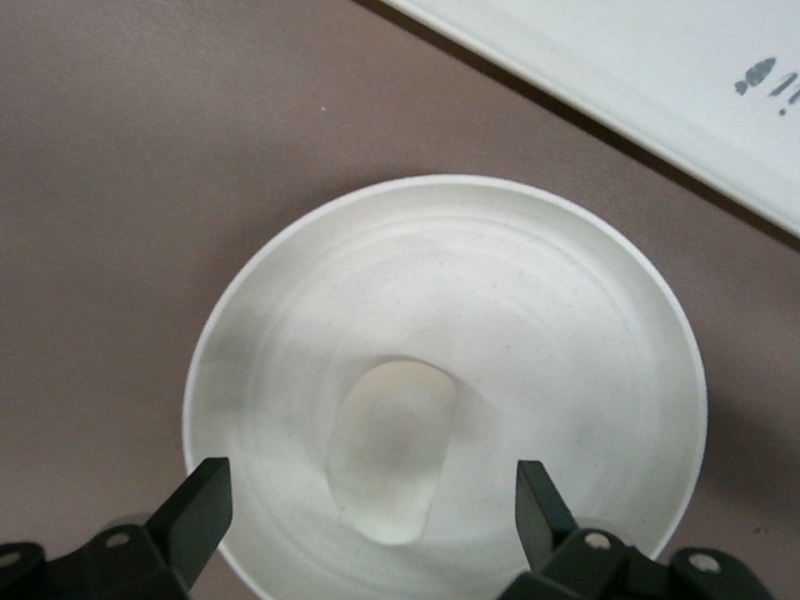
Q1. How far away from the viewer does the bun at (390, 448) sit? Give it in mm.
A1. 188 mm

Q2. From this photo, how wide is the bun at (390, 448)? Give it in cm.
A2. 4.7 cm

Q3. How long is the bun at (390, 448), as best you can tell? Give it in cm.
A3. 6.9 cm

